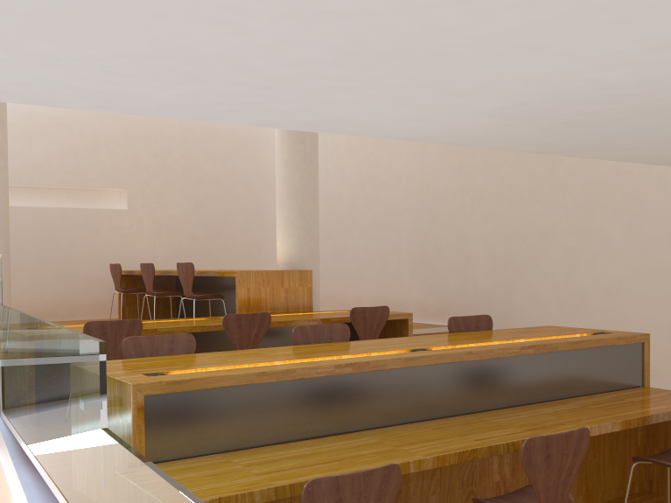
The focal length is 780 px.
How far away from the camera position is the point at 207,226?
34.4ft

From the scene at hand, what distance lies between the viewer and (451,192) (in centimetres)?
814

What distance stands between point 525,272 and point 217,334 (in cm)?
293

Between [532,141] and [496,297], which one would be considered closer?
[532,141]

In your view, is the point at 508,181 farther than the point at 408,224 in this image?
No

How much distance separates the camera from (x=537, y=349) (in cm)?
410

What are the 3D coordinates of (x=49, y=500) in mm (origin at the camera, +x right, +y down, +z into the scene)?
(-1556, 1356, 4134)

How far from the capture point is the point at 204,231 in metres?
10.4

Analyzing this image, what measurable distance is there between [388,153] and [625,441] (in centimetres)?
518

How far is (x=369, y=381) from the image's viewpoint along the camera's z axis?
138 inches

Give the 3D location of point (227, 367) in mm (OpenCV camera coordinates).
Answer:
(-472, 506, 3345)

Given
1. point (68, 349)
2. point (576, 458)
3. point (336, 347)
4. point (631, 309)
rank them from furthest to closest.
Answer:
1. point (631, 309)
2. point (336, 347)
3. point (68, 349)
4. point (576, 458)

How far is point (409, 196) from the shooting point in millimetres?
8697

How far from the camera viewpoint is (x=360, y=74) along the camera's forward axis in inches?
30.9

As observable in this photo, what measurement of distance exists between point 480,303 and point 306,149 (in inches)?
90.9

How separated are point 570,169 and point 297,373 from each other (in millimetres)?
4415

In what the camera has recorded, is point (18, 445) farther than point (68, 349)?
Yes

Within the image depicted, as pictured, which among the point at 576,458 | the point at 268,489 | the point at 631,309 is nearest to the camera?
the point at 268,489

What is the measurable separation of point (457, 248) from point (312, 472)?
5.52 metres

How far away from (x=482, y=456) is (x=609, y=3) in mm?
2786

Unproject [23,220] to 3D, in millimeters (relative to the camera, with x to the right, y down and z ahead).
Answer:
(-3702, -373, 9130)

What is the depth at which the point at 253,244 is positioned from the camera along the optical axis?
10853mm

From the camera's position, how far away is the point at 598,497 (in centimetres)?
431
